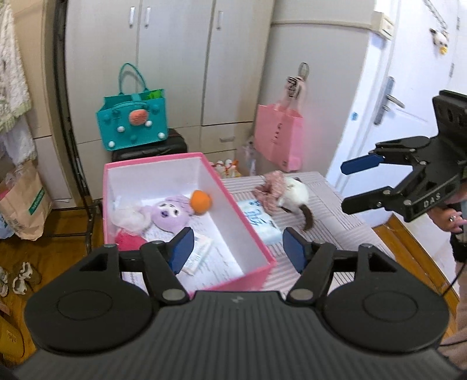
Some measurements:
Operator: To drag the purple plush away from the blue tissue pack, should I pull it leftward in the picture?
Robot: yes
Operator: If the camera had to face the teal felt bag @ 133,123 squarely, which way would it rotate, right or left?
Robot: left
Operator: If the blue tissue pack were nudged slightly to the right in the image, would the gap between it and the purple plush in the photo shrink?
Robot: no
